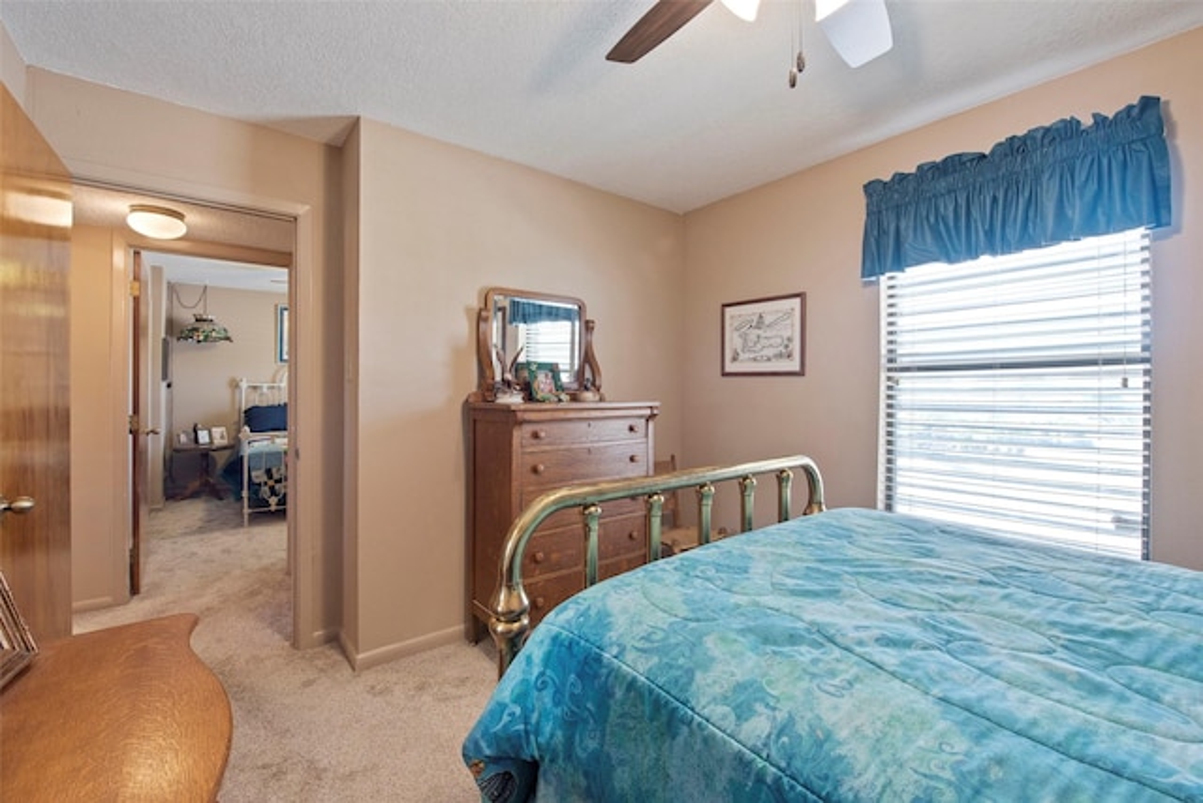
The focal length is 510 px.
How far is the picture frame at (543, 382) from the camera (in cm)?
286.1
